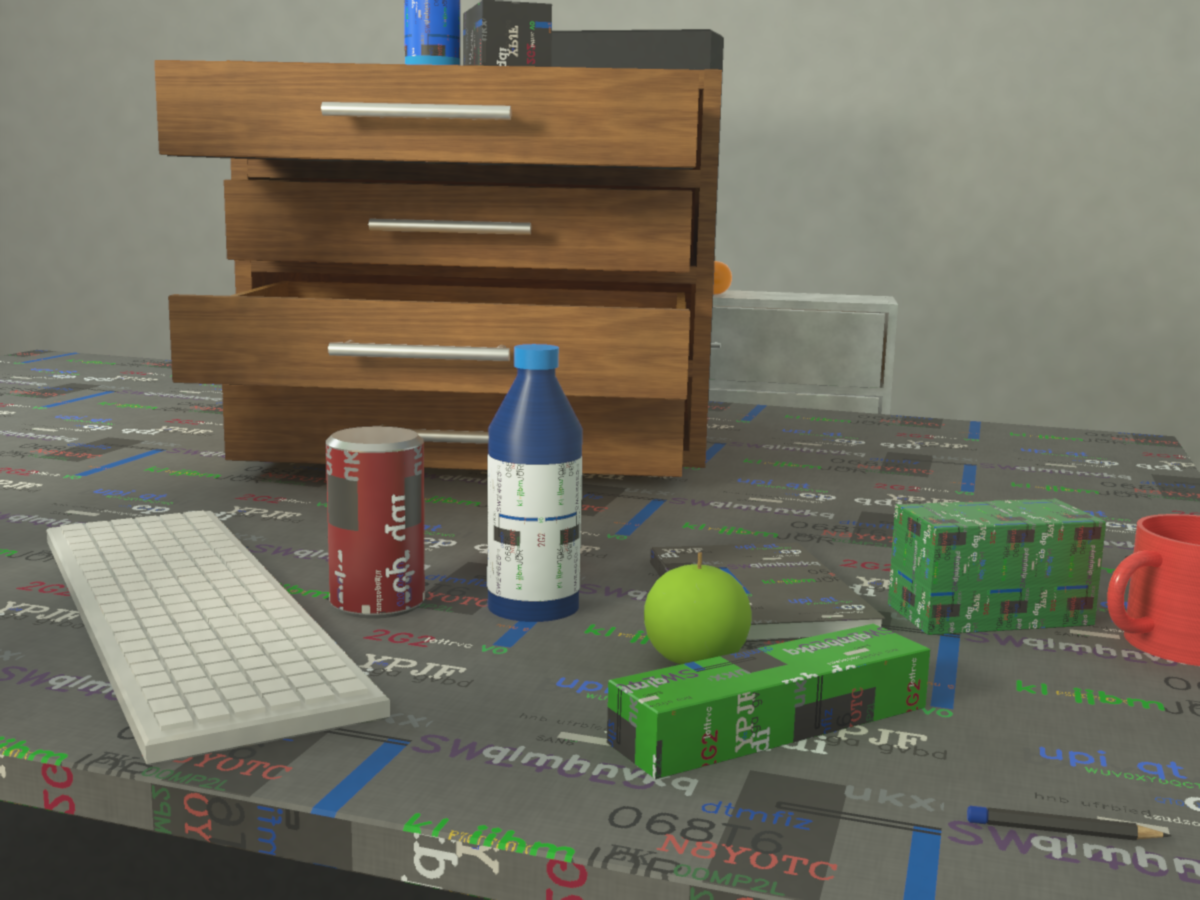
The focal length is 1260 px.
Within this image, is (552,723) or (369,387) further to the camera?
(369,387)

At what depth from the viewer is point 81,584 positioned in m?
0.876

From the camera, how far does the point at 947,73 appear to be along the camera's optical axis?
3.297 meters

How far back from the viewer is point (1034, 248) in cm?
335.2

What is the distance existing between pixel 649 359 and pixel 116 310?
315.8cm

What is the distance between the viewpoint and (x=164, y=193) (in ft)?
12.203

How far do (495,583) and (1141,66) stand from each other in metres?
2.958

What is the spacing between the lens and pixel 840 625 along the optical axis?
33.41 inches

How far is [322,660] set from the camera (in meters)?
0.744

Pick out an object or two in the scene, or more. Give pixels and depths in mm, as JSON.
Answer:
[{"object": "can", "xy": [375, 521], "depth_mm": 845}, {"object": "book", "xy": [779, 588], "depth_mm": 906}]

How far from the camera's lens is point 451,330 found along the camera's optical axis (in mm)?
1071

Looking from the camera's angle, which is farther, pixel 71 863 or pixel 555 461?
pixel 71 863

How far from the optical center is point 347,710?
69.2 centimetres

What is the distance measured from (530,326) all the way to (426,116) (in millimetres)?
190

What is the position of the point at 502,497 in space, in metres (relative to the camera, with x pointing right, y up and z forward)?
(-0.066, -0.032, 0.853)

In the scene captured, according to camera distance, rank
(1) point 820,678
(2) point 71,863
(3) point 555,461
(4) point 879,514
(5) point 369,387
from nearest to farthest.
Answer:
(1) point 820,678 → (3) point 555,461 → (5) point 369,387 → (4) point 879,514 → (2) point 71,863

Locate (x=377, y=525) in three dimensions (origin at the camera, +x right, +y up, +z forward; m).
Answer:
(-0.149, -0.051, 0.846)

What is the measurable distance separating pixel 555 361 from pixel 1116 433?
0.982m
